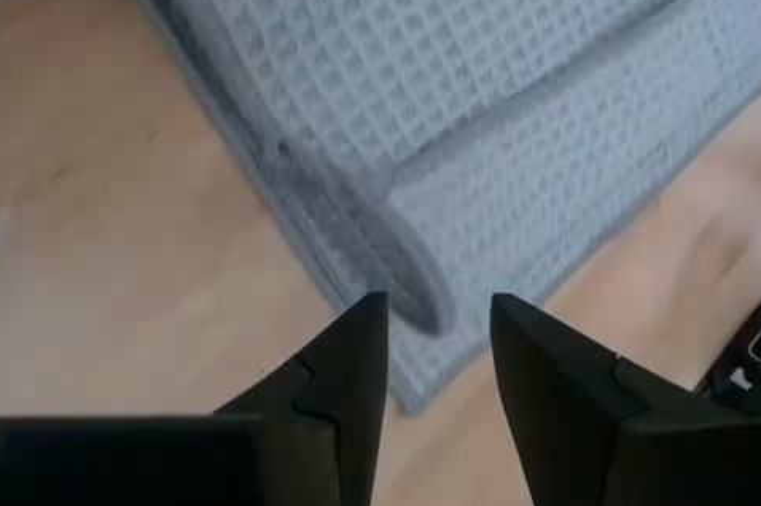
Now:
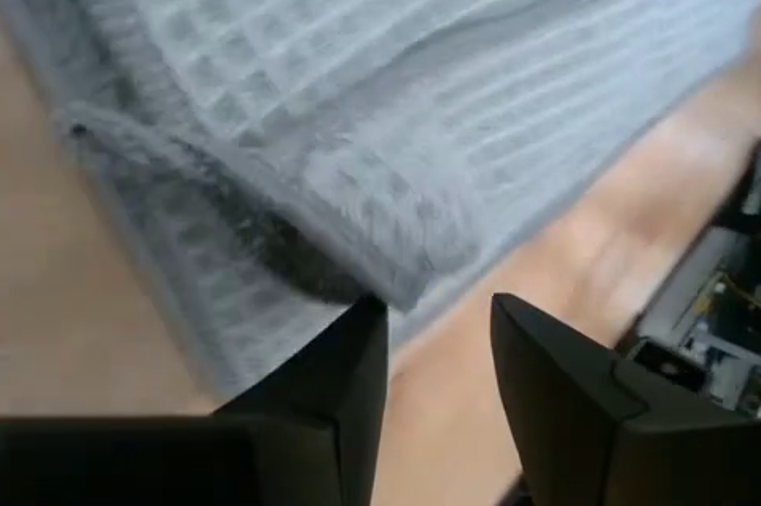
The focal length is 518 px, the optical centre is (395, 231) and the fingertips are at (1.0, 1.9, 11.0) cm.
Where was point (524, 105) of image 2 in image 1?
[578, 138]
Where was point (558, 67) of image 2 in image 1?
[608, 100]
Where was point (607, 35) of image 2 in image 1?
[653, 62]
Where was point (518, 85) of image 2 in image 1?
[568, 124]
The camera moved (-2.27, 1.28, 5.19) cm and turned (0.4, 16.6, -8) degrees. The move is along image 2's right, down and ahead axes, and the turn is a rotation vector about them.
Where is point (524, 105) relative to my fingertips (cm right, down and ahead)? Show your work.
Same point in image 1: (578, 138)
Lens distortion: small
Without the rotation = (578, 138) rotated by (-0.4, -16.6, 8) degrees = (431, 162)
Shift in x = 431 - 524 = -93 px
Pixels from centre = 431 - 395 = 36 px
Depth = (focal length * move right - pixels from centre * move ahead) / shift = (518 * (-2.27) - 36 * 5.19) / (-93) = (-1175.86 - 186.84) / (-93) = -1362.7 / (-93) = 14.7 cm
Right of the camera = (x - centre x) * depth / focal length = (524 - 395) * 14.7 / 518 = 3.7 cm
Down from the camera = (y - centre y) * depth / focal length = (105 - 231) * 14.7 / 518 = -3.6 cm
From the fingertips = (right, down, depth) - fingertips = (3.7, -3.6, 14.7) - (1.0, 1.9, 11.0) = (2.7, -5.5, 3.7) cm
Is that point where the fingertips would close? no
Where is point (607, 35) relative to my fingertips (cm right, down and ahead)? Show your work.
Same point in image 1: (653, 62)
Lens distortion: small
Without the rotation = (653, 62) rotated by (-0.4, -16.6, 8) degrees = (503, 106)
Shift in x = 503 - 607 = -104 px
Pixels from centre = 503 - 395 = 108 px
Depth = (focal length * move right - pixels from centre * move ahead) / shift = (518 * (-2.27) - 108 * 5.19) / (-104) = (-1175.86 - 560.52) / (-104) = -1736.38 / (-104) = 16.7 cm
Right of the camera = (x - centre x) * depth / focal length = (607 - 395) * 16.7 / 518 = 6.8 cm
Down from the camera = (y - centre y) * depth / focal length = (35 - 231) * 16.7 / 518 = -6.3 cm
From the fingertips = (right, down, depth) - fingertips = (6.8, -6.3, 16.7) - (1.0, 1.9, 11.0) = (5.8, -8.2, 5.7) cm
Is that point where the fingertips would close? no
